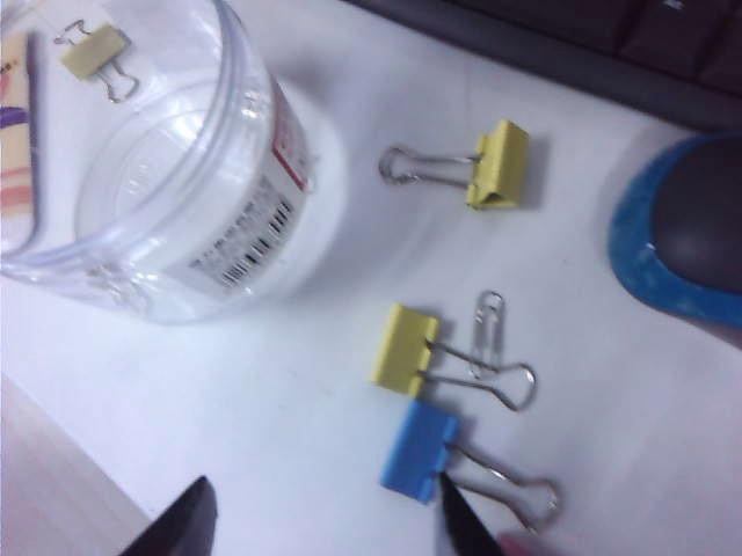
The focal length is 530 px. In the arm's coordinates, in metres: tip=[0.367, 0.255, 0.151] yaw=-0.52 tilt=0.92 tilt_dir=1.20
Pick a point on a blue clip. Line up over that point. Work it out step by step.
Blue clip: pixel (419, 458)
Going straight down, the gripper lands at: (385, 480)
Gap right in the image ≈ 0.010 m
Gap up in the image ≈ 0.007 m
Image right, in the arm's axes = (cos(yaw), sin(yaw)) = (cos(-0.52), sin(-0.52)) = (0.868, -0.497)
Image up, in the arm's axes = (-sin(yaw), cos(yaw)) = (0.497, 0.868)
Move = gap right × image right + gap up × image up = 0.010 × (0.868, -0.497) + 0.007 × (0.497, 0.868) = (0.012, 0.001) m
Goal = tip + move = (0.367, 0.255) + (0.012, 0.001) = (0.379, 0.256) m
Distance to move = √(0.012² + 0.001²) = 0.012 m
Lined up before the move (within 0.02 m)? 0.012 < 0.02, so yes
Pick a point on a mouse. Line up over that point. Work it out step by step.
Mouse: pixel (676, 225)
Going straight down, the gripper lands at: (385, 480)
Gap right in the image ≈ 0.078 m
Gap up in the image ≈ 0.062 m
Image right, in the arm's axes = (cos(yaw), sin(yaw)) = (cos(-0.52), sin(-0.52)) = (0.868, -0.497)
Image up, in the arm's axes = (-sin(yaw), cos(yaw)) = (0.497, 0.868)
Move = gap right × image right + gap up × image up = 0.078 × (0.868, -0.497) + 0.062 × (0.497, 0.868) = (0.099, 0.015) m
Goal = tip + move = (0.367, 0.255) + (0.099, 0.015) = (0.466, 0.270) m
Distance to move = √(0.099² + 0.015²) = 0.100 m
Lined up before the move (within 0.02 m)? 0.100 ≥ 0.02, so no
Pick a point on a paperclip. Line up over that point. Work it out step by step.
Paperclip: pixel (96, 52)
Going straight down, the gripper lands at: (385, 480)
Gap right in the image ≈ -0.126 m
Gap up in the image ≈ 0.166 m
Image right, in the arm's axes = (cos(yaw), sin(yaw)) = (cos(-0.52), sin(-0.52)) = (0.868, -0.497)
Image up, in the arm's axes = (-sin(yaw), cos(yaw)) = (0.497, 0.868)
Move = gap right × image right + gap up × image up = -0.126 × (0.868, -0.497) + 0.166 × (0.497, 0.868) = (-0.027, 0.207) m
Goal = tip + move = (0.367, 0.255) + (-0.027, 0.207) = (0.340, 0.462) m
Distance to move = √((-0.027)² + 0.207²) = 0.209 m
Lined up before the move (within 0.02 m)? 0.209 ≥ 0.02, so no
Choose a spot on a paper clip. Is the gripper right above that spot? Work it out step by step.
Paper clip: pixel (493, 185)
Going straight down, the gripper lands at: (385, 480)
Gap right in the image ≈ 0.035 m
Gap up in the image ≈ 0.086 m
Image right, in the arm's axes = (cos(yaw), sin(yaw)) = (cos(-0.52), sin(-0.52)) = (0.868, -0.497)
Image up, in the arm's axes = (-sin(yaw), cos(yaw)) = (0.497, 0.868)
Move = gap right × image right + gap up × image up = 0.035 × (0.868, -0.497) + 0.086 × (0.497, 0.868) = (0.073, 0.057) m
Goal = tip + move = (0.367, 0.255) + (0.073, 0.057) = (0.440, 0.312) m
Distance to move = √(0.073² + 0.057²) = 0.093 m
Lined up (within 0.02 m)? 0.093 ≥ 0.02, so no
